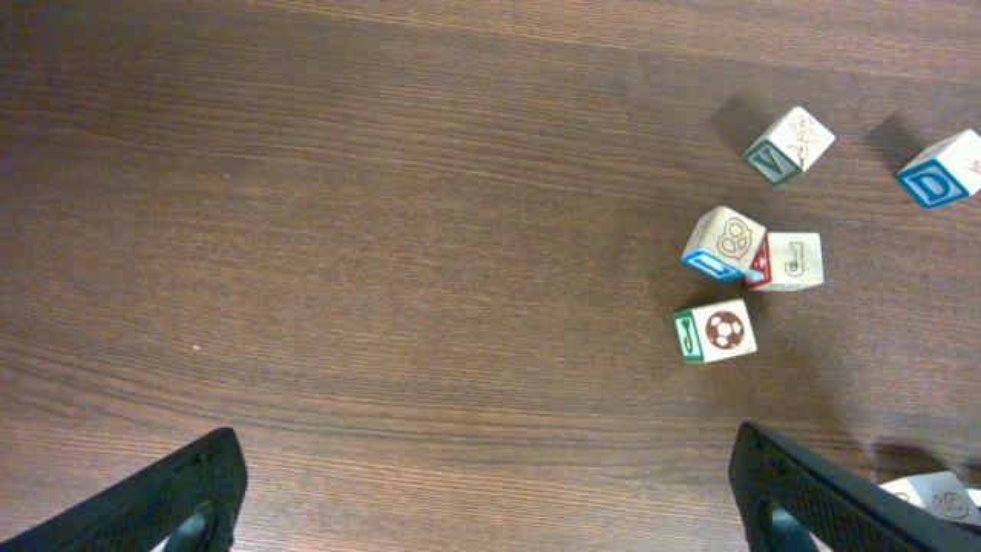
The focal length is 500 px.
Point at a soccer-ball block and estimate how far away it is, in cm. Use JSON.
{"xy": [713, 327], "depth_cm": 27.4}
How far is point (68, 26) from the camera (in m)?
0.332
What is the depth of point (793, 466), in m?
0.078
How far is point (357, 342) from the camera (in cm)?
30.0
